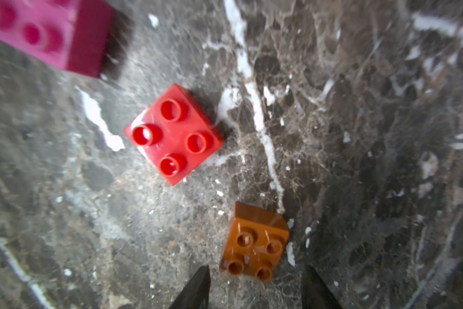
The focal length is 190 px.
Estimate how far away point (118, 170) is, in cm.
10.5
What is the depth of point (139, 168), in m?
0.106
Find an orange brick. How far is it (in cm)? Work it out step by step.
Location: (258, 233)
Endpoints: (228, 236), (283, 250)
Span in pixels = sqrt((283 - 228)**2 + (250 - 236)**2) = 57 px
Actual span ~ 2.9 cm
Distance = focal length * actual span / span in pixels = 190 * 2.9 / 57 = 9.7 cm
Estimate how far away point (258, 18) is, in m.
0.090
